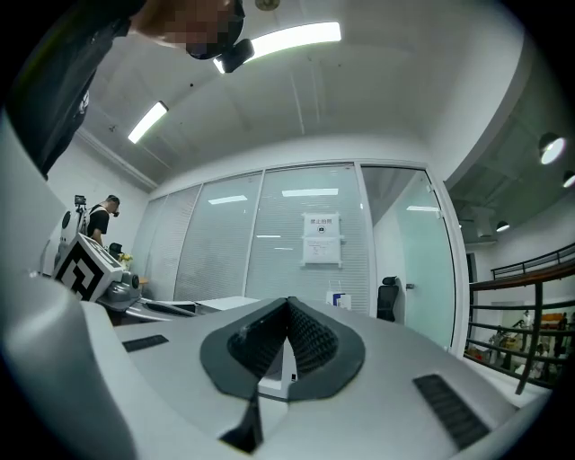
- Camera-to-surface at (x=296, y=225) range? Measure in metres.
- I'd say 1.27 m.
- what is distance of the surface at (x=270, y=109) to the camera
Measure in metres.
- Estimated at 1.75 m.
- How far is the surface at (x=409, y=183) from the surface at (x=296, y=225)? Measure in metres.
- Looks like 1.46 m.
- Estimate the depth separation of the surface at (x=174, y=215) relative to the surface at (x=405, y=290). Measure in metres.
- Estimated 0.38 m.
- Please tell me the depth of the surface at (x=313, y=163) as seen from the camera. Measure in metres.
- The camera is 1.46 m from the surface at (x=313, y=163).
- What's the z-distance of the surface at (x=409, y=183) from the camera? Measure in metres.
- 1.26 m from the camera.
